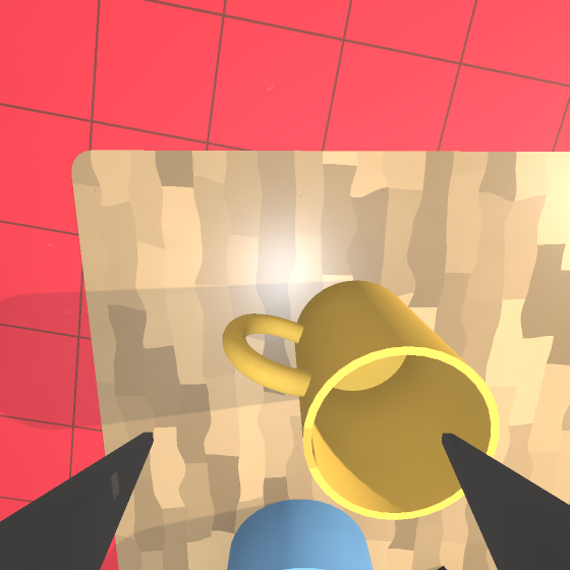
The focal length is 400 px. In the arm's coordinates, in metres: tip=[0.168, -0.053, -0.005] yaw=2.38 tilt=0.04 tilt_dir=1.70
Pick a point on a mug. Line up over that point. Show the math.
Mug: pixel (376, 402)
Going straight down, the gripper lands at: (290, 339)
Error right in the picture: about 0.046 m
Error up in the picture: about -0.029 m
Picture right, in the arm's axes = (cos(yaw), sin(yaw)) = (cos(2.38), sin(2.38)) = (-0.724, 0.690)
Picture up, in the arm's axes = (-sin(yaw), cos(yaw)) = (-0.690, -0.724)
Move = error right * picture right + error up * picture up = 0.046 * (-0.724, 0.690) + (-0.029) * (-0.690, -0.724) = (-0.013, 0.053) m
New position = tip + move = (0.168, -0.053) + (-0.013, 0.053) = (0.155, 0.000) m
Length of the move = sqrt((-0.013)^2 + 0.053^2) = 0.055 m
Lined up to begin with (within 0.02 m)? 0.055 >= 0.02, so no
